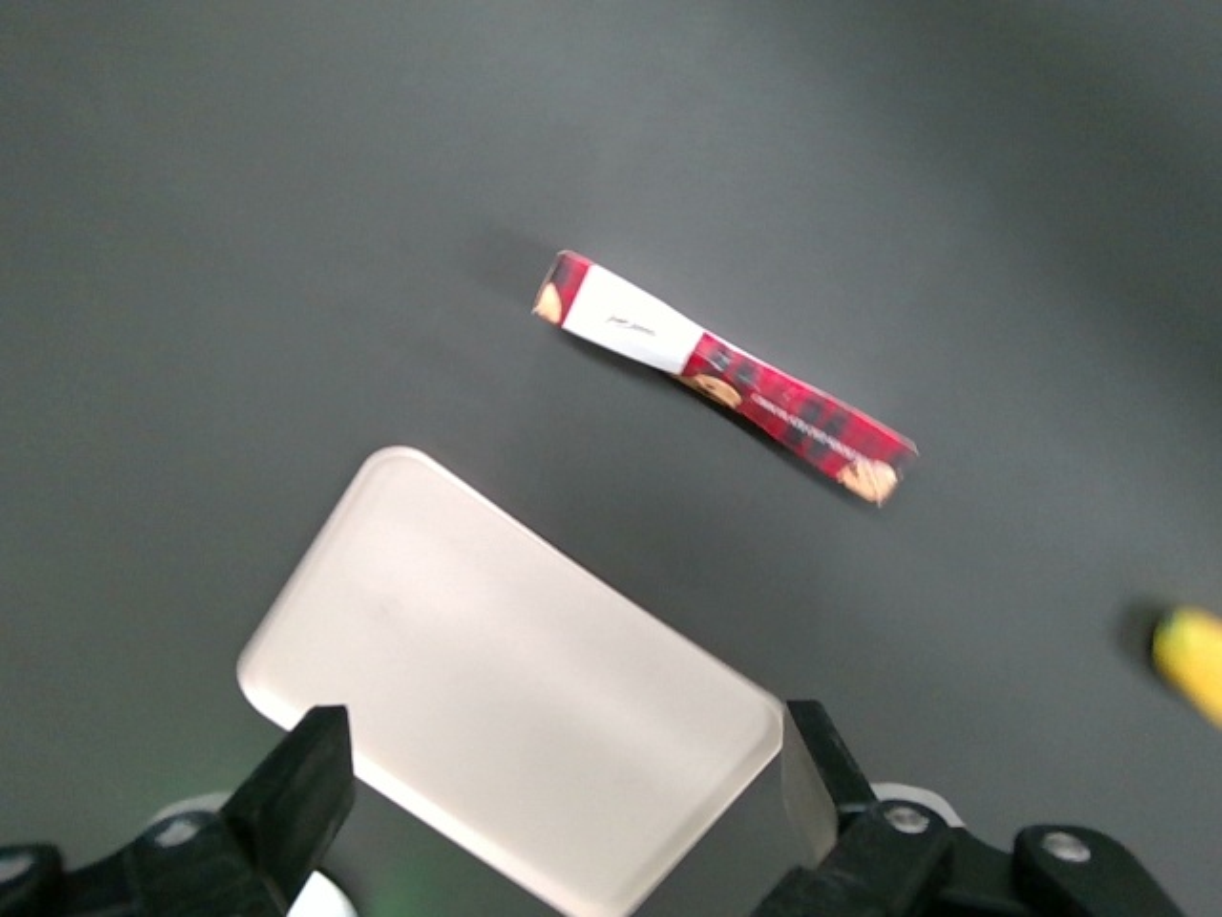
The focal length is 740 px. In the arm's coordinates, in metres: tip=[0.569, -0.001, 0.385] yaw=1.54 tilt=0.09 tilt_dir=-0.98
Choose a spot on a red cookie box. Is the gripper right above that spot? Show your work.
Red cookie box: pixel (726, 375)
Where the gripper would land: (636, 426)
Offset right in the image ≈ 0.062 m
Offset up in the image ≈ 0.038 m
Image right, in the arm's axes = (cos(yaw), sin(yaw)) = (cos(1.54), sin(1.54)) = (0.031, 1.000)
Image up, in the arm's axes = (-sin(yaw), cos(yaw)) = (-1.000, 0.031)
Move = offset right · image right + offset up · image up = 0.062 · (0.031, 1.000) + 0.038 · (-1.000, 0.031) = (-0.036, 0.063) m
Target = tip + move = (0.569, -0.001) + (-0.036, 0.063) = (0.533, 0.062) m
Distance to move = √((-0.036)² + 0.063²) = 0.073 m
Lined up (within 0.02 m)? 0.073 ≥ 0.02, so no
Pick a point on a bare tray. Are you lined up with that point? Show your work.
Bare tray: pixel (506, 690)
Where the gripper would land: (636, 426)
Offset right in the image ≈ -0.103 m
Offset up in the image ≈ -0.211 m
Image right, in the arm's axes = (cos(yaw), sin(yaw)) = (cos(1.54), sin(1.54)) = (0.031, 1.000)
Image up, in the arm's axes = (-sin(yaw), cos(yaw)) = (-1.000, 0.031)
Move = offset right · image right + offset up · image up = -0.103 · (0.031, 1.000) + (-0.211) · (-1.000, 0.031) = (0.208, -0.110) m
Target = tip + move = (0.569, -0.001) + (0.208, -0.110) = (0.777, -0.111) m
Distance to move = √(0.208² + (-0.110)²) = 0.235 m
Lined up (within 0.02 m)? 0.235 ≥ 0.02, so no
